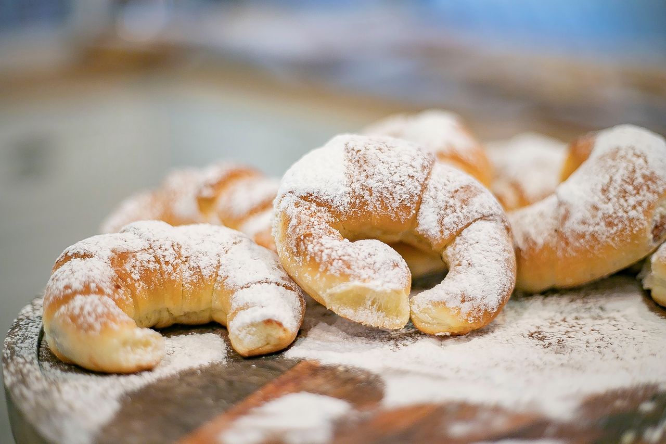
Longest side of the croissant at (x=165, y=294) — how long? Use cm. Round it.
I'd put the croissant at (x=165, y=294) at 11 cm.
camera to the croissant at (x=165, y=294) distance pls
Use cm. Round it.
38 cm from the camera.
